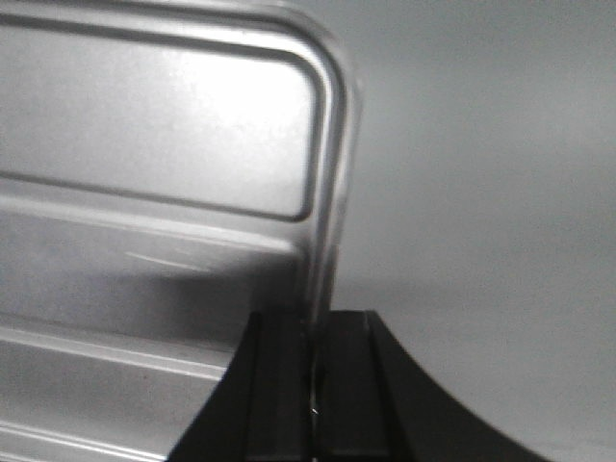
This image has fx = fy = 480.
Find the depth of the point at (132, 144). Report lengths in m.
0.114 m.
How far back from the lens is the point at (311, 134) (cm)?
11.1 cm.
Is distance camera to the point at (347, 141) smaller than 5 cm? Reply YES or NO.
NO.
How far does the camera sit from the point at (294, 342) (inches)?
4.0 in.
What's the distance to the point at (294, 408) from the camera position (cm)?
7.9 cm.
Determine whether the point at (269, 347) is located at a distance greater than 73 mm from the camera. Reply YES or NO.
YES.
